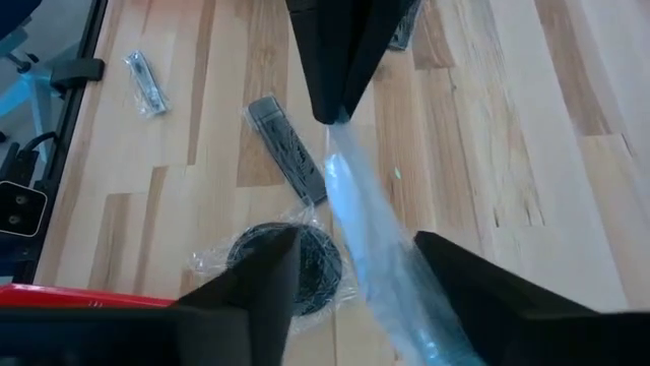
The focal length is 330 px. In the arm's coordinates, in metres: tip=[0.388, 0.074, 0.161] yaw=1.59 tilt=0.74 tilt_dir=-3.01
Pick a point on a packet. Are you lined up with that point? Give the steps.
Packet: at (356, 214)
Where the gripper would land if lowered vertically: (357, 240)
Offset right in the image: about 0.000 m
Offset up in the image: about 0.007 m
Image right, in the arm's axes = (cos(yaw), sin(yaw)) = (cos(1.59), sin(1.59)) = (-0.019, 1.000)
Image up, in the arm's axes = (-sin(yaw), cos(yaw)) = (-1.000, -0.019)
Move = offset right * image right + offset up * image up = 0.000 * (-0.019, 1.000) + 0.007 * (-1.000, -0.019) = (-0.007, 0.000) m
Target = tip + move = (0.388, 0.074) + (-0.007, 0.000) = (0.381, 0.074) m
Distance to move = sqrt((-0.007)^2 + 0.000^2) = 0.007 m
Lined up (within 0.02 m)? 0.007 < 0.02, so yes
